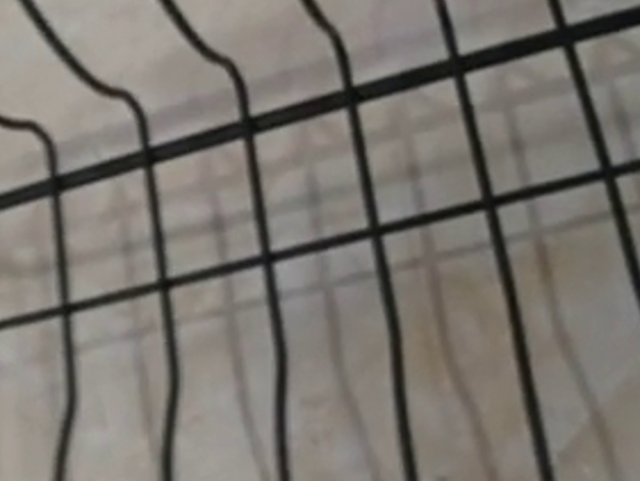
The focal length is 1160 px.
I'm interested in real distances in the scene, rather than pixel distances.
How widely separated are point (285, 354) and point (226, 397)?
19mm

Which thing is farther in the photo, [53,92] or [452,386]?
[53,92]

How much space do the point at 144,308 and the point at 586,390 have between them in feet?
0.376

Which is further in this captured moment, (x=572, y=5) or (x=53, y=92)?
(x=53, y=92)

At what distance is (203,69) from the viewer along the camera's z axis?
32.3 cm

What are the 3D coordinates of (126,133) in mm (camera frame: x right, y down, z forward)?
(-54, -30, 323)

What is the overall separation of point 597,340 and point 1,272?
0.534 ft

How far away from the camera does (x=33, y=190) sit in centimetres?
30.5

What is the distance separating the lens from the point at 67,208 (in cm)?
31.9

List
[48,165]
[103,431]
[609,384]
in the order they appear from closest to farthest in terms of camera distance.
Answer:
[609,384], [103,431], [48,165]

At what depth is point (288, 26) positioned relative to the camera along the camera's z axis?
32.0 cm

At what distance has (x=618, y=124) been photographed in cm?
28.0

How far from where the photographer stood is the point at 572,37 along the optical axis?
0.280 meters

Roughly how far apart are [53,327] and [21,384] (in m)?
0.018

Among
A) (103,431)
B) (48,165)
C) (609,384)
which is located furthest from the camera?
(48,165)

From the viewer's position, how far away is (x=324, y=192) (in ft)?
0.973

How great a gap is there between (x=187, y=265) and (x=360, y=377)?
57mm

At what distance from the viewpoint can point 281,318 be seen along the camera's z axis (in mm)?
287

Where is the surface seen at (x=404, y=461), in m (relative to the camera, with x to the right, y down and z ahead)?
(0.018, 0.047, 0.248)

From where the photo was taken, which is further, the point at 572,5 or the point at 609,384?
the point at 572,5

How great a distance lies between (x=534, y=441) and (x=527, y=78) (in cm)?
9.8

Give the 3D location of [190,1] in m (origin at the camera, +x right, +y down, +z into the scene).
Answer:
(-0.037, -0.070, 0.334)

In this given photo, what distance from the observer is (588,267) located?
0.882 feet
